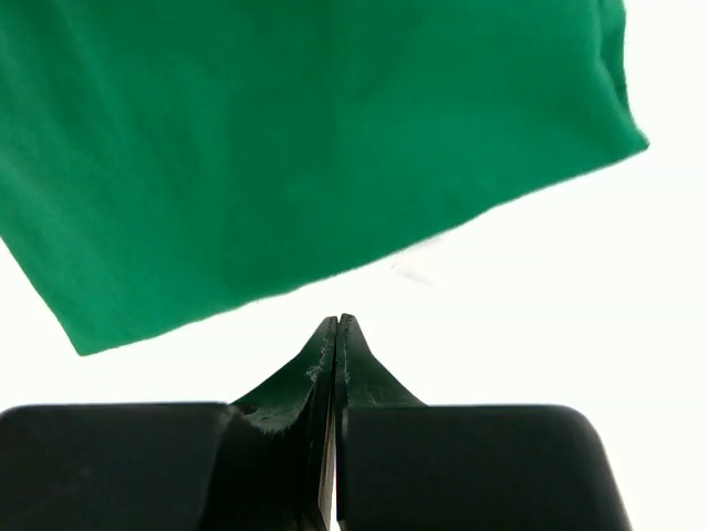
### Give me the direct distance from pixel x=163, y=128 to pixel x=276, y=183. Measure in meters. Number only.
0.038

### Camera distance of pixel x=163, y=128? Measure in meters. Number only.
0.132

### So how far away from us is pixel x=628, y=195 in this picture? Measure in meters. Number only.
0.145

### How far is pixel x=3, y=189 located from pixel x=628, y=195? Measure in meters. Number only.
0.206

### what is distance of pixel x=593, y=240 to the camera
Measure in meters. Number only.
0.155

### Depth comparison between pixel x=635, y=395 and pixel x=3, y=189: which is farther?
pixel x=635, y=395

